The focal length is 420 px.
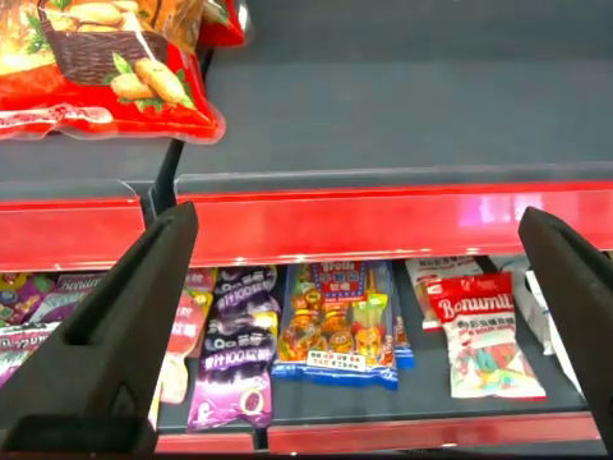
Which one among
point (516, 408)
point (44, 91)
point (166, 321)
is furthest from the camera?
point (516, 408)

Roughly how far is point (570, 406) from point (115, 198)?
509 mm

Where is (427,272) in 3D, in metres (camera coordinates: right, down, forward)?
(0.165, 0.059, 0.562)

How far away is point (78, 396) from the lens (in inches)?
2.63

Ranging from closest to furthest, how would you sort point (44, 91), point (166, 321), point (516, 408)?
point (166, 321), point (44, 91), point (516, 408)

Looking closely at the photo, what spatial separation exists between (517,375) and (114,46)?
503 mm

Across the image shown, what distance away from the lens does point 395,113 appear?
26.4 cm

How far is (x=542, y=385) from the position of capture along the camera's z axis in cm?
46.7

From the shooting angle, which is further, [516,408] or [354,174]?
[516,408]

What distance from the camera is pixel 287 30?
1.163ft

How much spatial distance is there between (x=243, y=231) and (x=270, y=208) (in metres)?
0.022

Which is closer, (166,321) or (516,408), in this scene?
(166,321)

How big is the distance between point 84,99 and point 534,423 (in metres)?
0.523

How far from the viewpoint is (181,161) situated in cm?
23.4

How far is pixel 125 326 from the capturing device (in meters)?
0.081

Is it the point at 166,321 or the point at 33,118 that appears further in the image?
the point at 33,118

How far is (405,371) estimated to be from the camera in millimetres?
485

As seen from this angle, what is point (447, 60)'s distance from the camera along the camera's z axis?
0.306 meters

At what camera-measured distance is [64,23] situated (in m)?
0.205

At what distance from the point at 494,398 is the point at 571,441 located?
0.115 m

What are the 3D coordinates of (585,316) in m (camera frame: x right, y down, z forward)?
(0.062, 0.019, 0.088)

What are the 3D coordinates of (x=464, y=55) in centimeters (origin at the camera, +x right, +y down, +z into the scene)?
(11.9, -13.1, 30.9)

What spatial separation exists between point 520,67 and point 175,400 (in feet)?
1.572
